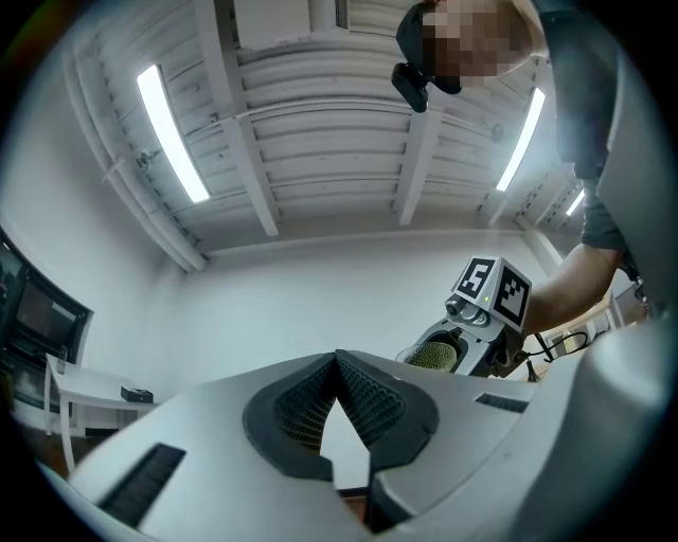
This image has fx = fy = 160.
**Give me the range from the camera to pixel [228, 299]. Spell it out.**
One hundred forty-nine centimetres

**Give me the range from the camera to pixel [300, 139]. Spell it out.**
One hundred eighteen centimetres

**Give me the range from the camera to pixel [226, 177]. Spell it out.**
One hundred thirty-five centimetres

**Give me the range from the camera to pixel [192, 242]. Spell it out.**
One hundred eighty-five centimetres

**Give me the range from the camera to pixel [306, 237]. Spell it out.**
One hundred seventy-five centimetres

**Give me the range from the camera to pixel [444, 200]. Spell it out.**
One hundred seventy-seven centimetres

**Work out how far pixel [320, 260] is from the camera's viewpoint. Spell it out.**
One hundred seventy-one centimetres

